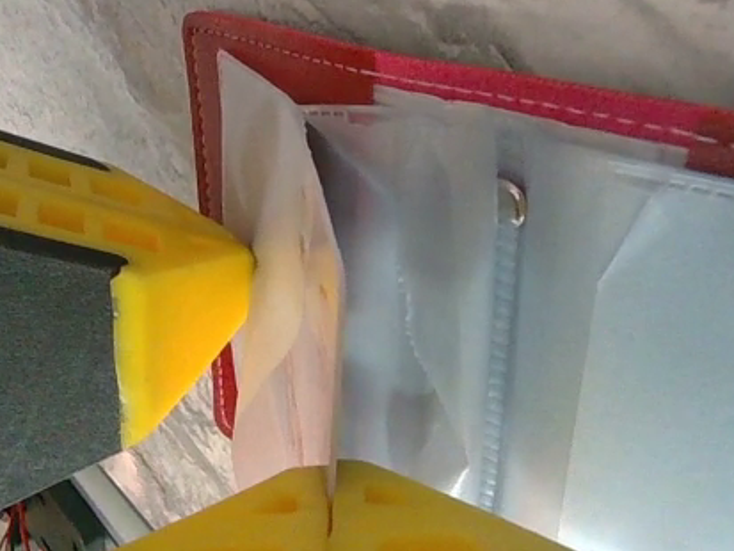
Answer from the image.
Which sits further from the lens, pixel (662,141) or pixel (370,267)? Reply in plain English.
Of the two, pixel (370,267) and pixel (662,141), the farther is pixel (370,267).
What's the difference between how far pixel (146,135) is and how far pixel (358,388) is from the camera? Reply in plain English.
The additional distance from the camera to pixel (146,135), beyond pixel (358,388), is 4.3 centimetres.
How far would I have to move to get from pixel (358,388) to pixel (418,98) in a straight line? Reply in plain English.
Pixel (358,388) and pixel (418,98) sit about 5.1 centimetres from each other.
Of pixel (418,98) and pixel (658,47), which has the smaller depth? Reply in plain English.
Pixel (418,98) and pixel (658,47) differ in depth, and the closer of them is pixel (658,47).
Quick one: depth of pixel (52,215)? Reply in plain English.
Pixel (52,215) appears at a camera distance of 11.3 centimetres.
